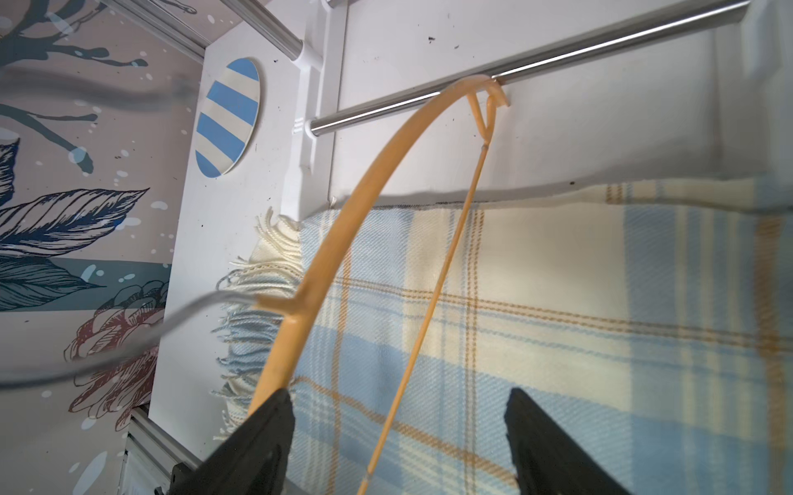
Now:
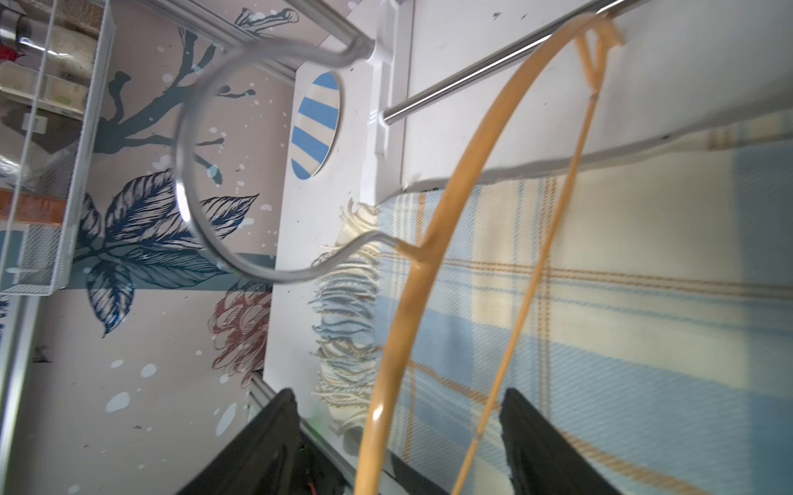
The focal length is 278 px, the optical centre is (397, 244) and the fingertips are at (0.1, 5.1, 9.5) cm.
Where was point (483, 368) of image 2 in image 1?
[412, 400]
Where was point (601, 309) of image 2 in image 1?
[521, 341]
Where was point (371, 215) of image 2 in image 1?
[293, 231]
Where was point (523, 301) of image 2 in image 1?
[452, 331]
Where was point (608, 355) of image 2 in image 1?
[527, 384]
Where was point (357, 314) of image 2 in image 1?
[274, 342]
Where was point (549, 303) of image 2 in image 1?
[476, 334]
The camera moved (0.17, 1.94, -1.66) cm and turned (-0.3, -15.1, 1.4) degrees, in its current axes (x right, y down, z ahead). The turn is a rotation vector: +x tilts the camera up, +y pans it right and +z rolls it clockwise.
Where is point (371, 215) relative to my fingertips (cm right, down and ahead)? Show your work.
In image 1: (293, 231)
Lens distortion: small, but non-square pixels can throw off triangulation
Depth by eye ~ 33.9 cm
Right of the camera ~ -3.2 cm
Down from the camera ~ -3.3 cm
From the fingertips = (right, down, depth) - fingertips = (-3.2, -3.3, 33.9) - (0.1, 5.1, 9.5) = (-3.3, -8.4, 24.4) cm
If I closed now, would that point be between the fingertips? no
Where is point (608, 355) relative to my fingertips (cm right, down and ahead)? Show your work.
In image 1: (527, 384)
Lens distortion: small
Without the rotation = (527, 384) rotated by (0.3, 15.1, -1.4) degrees = (635, 403)
Parallax in y = 403 - 355 = 48 px
Pixels from centre = 403 - 244 = 159 px
Depth = (focal length * move down - pixels from centre * move ahead) / parallax = (278 * 1.94 - 159 * (-1.66)) / 48 = (539.32 - (-263.94)) / 48 = 803.26 / 48 = 16.7 cm
Right of the camera ~ 12.7 cm
Down from the camera ~ 6.2 cm
From the fingertips = (right, down, depth) - fingertips = (12.7, 6.2, 16.7) - (0.1, 5.1, 9.5) = (12.6, 1.1, 7.2) cm
If I closed now, would that point be between the fingertips? no
